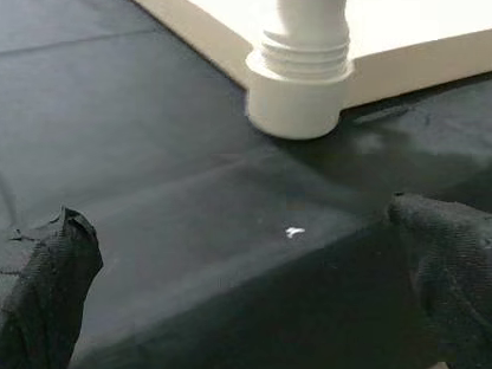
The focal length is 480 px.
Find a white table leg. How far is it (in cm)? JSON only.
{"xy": [298, 65], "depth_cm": 24.7}
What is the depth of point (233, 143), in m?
0.268
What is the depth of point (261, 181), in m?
0.240
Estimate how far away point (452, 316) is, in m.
0.080
